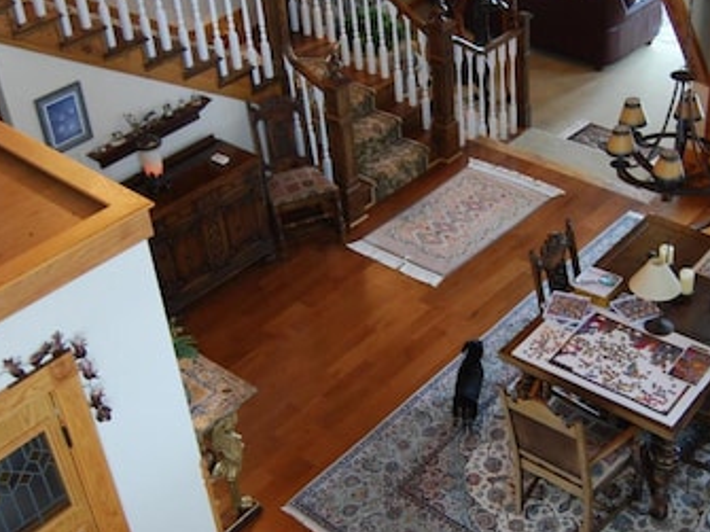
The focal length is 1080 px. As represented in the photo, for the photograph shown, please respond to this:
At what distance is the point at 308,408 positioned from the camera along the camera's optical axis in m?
6.57

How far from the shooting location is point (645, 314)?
5763mm

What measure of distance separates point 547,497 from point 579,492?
0.54 metres

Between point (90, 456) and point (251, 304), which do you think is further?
point (251, 304)

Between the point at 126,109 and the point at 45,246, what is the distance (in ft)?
12.0

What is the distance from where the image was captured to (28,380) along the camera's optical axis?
366 centimetres

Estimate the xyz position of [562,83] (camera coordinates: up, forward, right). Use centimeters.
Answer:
(174, 1016, 198)

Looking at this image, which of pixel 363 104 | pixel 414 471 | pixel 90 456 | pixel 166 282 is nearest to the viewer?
pixel 90 456

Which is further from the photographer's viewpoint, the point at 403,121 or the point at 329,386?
the point at 403,121

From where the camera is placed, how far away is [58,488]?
4.01m

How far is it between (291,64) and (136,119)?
1234 mm

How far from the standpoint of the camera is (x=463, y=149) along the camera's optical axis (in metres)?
8.82

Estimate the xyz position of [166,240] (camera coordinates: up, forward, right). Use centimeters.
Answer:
(16, 703, -120)

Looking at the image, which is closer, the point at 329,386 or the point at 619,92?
the point at 329,386

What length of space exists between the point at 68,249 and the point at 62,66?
132 inches

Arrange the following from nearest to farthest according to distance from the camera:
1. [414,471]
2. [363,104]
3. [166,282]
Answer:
[414,471] → [166,282] → [363,104]

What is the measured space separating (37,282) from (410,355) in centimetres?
365

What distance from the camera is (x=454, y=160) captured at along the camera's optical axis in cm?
870

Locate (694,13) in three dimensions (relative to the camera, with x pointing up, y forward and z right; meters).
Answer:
(1.91, 7.97, 2.56)

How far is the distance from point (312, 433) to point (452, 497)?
3.17 ft

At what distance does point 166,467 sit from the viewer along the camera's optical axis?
4396 mm

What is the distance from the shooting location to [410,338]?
699 centimetres

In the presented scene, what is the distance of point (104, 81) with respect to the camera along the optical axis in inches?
271
